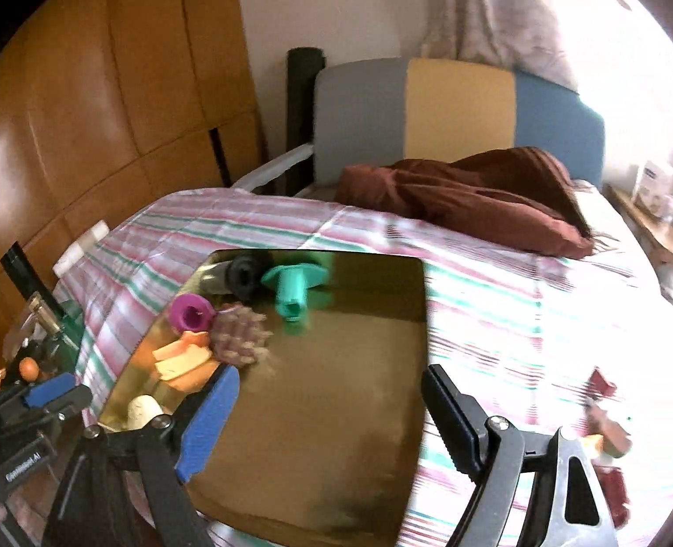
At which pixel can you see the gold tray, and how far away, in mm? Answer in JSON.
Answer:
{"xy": [340, 424], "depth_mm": 205}

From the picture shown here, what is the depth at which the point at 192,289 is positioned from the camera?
0.302 metres

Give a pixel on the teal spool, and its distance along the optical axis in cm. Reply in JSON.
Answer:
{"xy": [294, 289], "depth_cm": 28.6}

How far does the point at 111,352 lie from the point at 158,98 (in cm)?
104.3

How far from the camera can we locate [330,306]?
0.311m

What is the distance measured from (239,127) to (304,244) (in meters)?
1.178

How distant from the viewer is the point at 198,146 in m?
1.025

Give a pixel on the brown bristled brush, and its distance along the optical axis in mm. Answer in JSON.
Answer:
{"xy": [239, 338], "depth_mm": 228}

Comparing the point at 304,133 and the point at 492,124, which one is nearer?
the point at 492,124

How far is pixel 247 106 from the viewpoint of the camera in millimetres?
1207

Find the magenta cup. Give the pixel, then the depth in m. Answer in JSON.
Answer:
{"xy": [191, 316], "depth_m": 0.279}

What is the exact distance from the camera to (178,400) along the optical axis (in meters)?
0.226

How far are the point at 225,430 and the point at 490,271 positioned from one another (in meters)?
0.377

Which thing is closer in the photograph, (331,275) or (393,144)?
(331,275)

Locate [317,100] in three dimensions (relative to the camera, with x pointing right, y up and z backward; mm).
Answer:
(-69, 698, -922)

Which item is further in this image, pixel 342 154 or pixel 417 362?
pixel 342 154

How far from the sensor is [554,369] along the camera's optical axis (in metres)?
0.211

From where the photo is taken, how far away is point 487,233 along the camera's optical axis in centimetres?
38.0

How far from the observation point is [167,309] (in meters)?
0.264

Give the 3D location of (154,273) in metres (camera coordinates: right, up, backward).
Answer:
(-0.338, 0.005, -0.421)

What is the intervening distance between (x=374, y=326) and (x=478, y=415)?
0.698 feet
